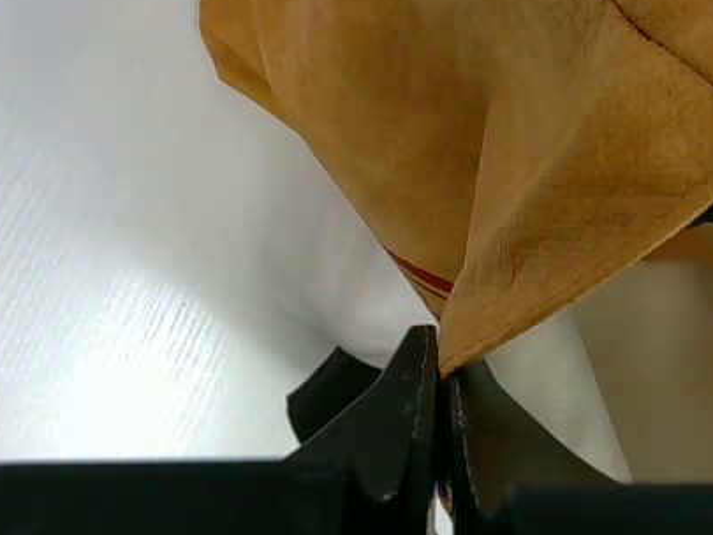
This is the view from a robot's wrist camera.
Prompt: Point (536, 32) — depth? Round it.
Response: 0.12 m.

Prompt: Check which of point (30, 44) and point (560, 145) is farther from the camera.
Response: Point (30, 44).

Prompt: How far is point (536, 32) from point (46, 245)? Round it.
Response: 0.24 m.

